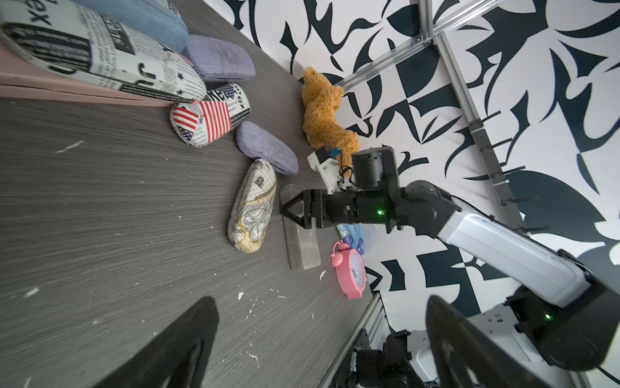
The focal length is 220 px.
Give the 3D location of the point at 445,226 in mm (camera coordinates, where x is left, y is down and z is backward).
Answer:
(-189, 54, -316)

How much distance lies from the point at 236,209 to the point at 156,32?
227mm

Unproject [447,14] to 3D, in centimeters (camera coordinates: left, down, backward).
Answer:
(-40.1, -49.2, -65.9)

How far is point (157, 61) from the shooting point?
0.715 feet

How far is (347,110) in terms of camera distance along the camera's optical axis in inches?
34.11

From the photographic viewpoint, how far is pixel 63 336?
0.166 m

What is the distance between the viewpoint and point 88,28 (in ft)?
0.564

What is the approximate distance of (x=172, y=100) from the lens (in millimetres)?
255

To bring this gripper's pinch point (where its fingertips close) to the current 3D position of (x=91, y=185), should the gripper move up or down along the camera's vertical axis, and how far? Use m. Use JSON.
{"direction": "up", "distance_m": 0.052}

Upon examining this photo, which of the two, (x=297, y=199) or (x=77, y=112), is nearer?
(x=77, y=112)

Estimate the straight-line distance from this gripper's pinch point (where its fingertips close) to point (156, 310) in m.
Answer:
0.216

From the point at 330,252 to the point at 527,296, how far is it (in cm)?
37.8

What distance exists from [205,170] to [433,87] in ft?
2.429

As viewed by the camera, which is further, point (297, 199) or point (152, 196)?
point (297, 199)

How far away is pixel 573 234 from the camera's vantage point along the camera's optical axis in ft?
1.756

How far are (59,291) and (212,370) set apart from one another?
0.167 meters

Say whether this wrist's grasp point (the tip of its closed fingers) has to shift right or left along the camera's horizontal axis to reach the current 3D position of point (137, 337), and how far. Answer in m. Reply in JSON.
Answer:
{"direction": "left", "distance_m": 0.167}

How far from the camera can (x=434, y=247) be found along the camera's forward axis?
27.73 inches

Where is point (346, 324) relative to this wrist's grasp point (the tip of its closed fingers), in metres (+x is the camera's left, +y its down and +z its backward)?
(-0.078, 0.271, -0.445)

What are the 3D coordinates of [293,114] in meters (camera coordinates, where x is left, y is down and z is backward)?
(0.065, -0.195, -0.624)

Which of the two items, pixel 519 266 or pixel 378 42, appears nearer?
pixel 519 266

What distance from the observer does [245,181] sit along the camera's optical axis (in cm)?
36.0

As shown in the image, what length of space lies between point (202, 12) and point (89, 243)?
425 mm

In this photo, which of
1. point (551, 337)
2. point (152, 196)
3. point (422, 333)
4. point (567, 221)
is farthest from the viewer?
point (567, 221)

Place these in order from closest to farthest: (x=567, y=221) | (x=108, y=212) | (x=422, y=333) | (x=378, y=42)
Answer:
(x=108, y=212) < (x=422, y=333) < (x=567, y=221) < (x=378, y=42)

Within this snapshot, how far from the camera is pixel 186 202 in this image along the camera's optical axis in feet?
0.914

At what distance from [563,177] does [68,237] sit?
3.002 ft
